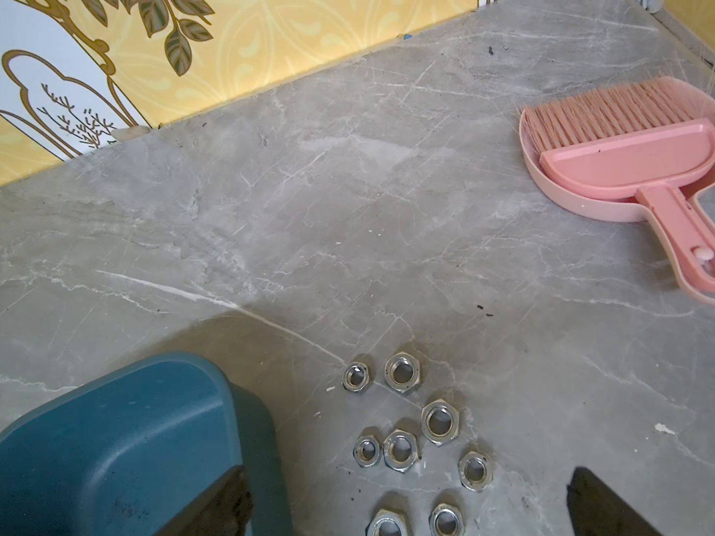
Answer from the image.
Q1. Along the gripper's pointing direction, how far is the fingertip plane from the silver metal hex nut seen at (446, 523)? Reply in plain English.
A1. Projected onto the approach axis, the distance from the fingertips to the silver metal hex nut seen at (446, 523) comes to 5.5cm.

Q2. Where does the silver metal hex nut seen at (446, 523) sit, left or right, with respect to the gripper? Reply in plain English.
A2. From the hand's current position, the silver metal hex nut seen at (446, 523) is to the right.

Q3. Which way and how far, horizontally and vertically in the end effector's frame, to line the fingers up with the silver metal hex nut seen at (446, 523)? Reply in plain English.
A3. The alignment correction needed for the silver metal hex nut seen at (446, 523) in the tool frame is 2.5cm right and 10.9cm down.

